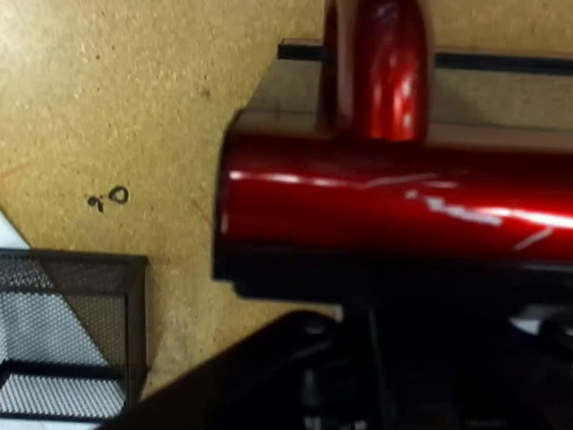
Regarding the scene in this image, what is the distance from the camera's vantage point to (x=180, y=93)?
396 mm

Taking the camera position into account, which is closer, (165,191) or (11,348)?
(165,191)

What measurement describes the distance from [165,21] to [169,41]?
12 millimetres

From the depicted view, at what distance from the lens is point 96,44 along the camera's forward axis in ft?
1.27

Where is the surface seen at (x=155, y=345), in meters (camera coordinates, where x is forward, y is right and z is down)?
(0.464, -0.100, 0.099)

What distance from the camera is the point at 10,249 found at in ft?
1.43

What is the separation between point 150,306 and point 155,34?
0.20 m

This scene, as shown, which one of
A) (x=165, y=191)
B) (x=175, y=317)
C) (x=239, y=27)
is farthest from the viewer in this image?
(x=175, y=317)

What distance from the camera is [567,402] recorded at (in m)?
0.09

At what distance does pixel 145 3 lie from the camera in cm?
37.7

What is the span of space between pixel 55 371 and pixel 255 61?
0.913 feet

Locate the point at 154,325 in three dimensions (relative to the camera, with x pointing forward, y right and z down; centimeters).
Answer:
(45.8, -9.9, 8.3)

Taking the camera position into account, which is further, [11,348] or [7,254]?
[11,348]

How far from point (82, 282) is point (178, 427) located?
33.0cm

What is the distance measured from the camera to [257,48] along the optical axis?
383mm

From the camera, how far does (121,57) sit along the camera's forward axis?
39.0 centimetres

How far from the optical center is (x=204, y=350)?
463mm

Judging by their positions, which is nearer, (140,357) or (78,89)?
(78,89)

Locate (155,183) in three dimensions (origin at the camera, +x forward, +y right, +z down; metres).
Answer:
(0.419, -0.089, -0.022)

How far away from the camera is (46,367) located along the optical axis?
468 millimetres

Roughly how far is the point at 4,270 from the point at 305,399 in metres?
0.34

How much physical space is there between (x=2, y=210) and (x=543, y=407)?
0.42 metres

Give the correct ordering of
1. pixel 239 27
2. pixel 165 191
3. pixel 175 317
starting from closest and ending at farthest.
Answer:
pixel 239 27 < pixel 165 191 < pixel 175 317
